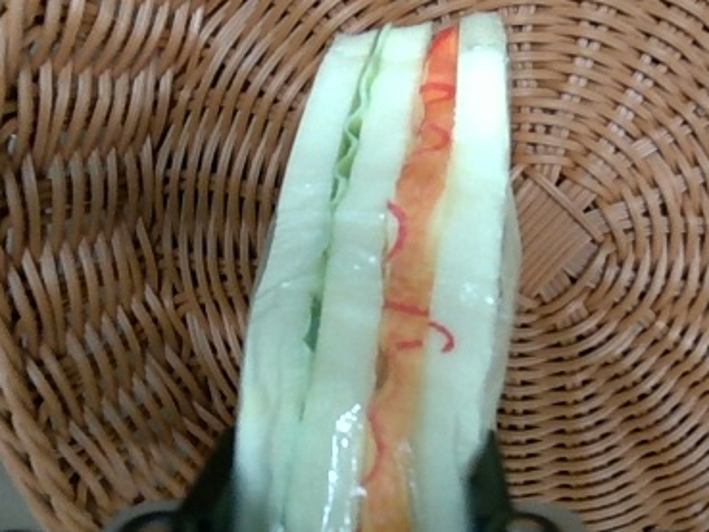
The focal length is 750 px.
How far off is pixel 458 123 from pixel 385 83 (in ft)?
0.07

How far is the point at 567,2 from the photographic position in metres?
0.20

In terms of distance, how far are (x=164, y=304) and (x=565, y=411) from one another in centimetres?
12.7

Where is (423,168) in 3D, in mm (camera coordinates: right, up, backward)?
(15, 21, -159)

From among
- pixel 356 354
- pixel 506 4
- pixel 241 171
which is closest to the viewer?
pixel 356 354

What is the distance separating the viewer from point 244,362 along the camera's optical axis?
0.489 feet

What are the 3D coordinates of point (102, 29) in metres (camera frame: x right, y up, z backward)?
(-0.063, 0.059, -0.189)

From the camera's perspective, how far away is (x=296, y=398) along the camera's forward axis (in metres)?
0.14

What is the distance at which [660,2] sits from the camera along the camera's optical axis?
196mm

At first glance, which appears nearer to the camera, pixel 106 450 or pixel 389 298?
pixel 389 298

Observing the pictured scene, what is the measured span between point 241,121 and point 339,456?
11.5 cm

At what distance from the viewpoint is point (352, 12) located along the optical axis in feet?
0.68

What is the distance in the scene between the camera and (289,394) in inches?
5.61

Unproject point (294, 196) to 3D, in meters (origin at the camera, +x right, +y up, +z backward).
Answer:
(-0.013, 0.015, -0.162)

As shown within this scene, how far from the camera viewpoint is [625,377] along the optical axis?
0.22 m

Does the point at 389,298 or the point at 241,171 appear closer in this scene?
the point at 389,298

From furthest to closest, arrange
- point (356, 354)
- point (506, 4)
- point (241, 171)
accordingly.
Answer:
1. point (241, 171)
2. point (506, 4)
3. point (356, 354)

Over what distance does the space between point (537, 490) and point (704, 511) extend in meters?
0.05

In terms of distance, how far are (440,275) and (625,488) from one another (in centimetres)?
12.7

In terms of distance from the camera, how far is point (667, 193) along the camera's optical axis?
8.10 inches

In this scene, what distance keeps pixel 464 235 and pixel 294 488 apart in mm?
59

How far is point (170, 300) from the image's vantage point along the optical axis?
232mm

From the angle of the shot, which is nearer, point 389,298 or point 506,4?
point 389,298
